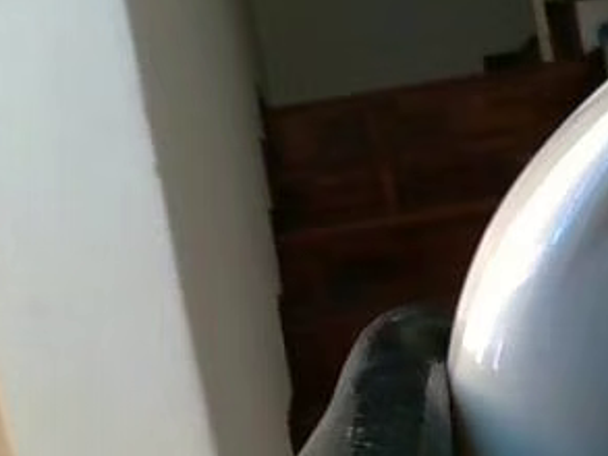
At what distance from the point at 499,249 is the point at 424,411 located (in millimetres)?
16

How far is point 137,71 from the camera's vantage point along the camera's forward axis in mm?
647

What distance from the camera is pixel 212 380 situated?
2.255 ft

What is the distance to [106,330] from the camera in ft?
2.046

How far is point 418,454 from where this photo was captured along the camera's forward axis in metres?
0.064

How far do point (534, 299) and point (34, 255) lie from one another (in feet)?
1.959

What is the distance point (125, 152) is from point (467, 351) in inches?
22.81

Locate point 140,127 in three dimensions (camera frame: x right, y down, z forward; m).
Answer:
(-0.116, -0.071, 0.636)

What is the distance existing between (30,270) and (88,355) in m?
0.072

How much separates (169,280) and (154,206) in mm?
55

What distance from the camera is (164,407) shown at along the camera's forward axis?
0.623m

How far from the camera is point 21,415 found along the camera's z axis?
0.625 m

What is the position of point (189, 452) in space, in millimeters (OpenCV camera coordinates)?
(-84, 166, 623)

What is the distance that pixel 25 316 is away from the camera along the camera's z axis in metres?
0.626

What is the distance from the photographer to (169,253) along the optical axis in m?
0.632

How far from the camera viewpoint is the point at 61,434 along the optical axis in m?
0.624

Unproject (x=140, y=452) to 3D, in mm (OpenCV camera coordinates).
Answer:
(-119, 165, 623)
